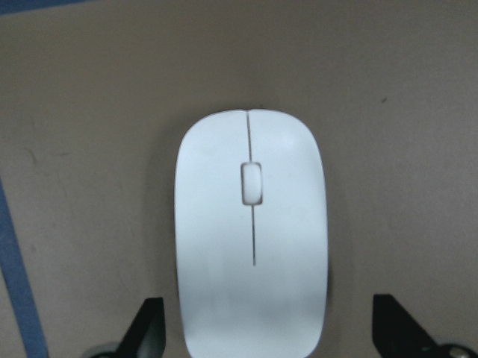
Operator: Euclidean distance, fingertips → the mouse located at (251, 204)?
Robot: 5.2 centimeters.
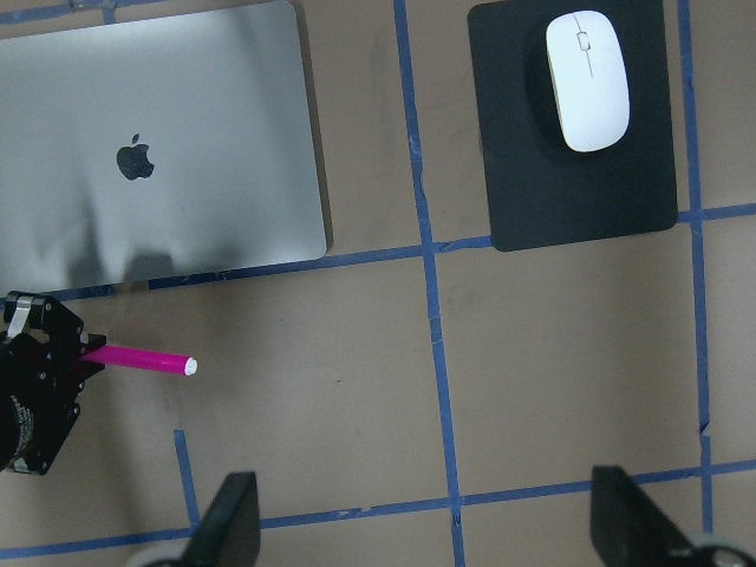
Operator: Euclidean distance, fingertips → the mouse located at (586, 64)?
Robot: 39.9 centimeters.
